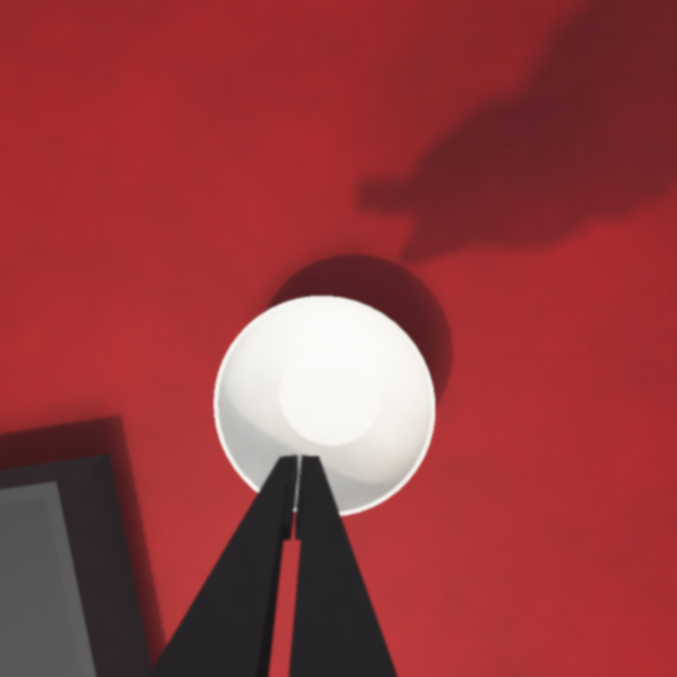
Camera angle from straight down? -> 6 deg
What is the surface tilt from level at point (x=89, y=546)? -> 90 deg
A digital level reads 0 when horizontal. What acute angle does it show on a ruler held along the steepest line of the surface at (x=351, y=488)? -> 60 deg
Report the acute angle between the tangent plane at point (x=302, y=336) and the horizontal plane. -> 45 deg
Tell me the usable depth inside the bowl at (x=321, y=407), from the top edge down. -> 3.5 cm
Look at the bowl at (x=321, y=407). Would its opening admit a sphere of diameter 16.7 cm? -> no
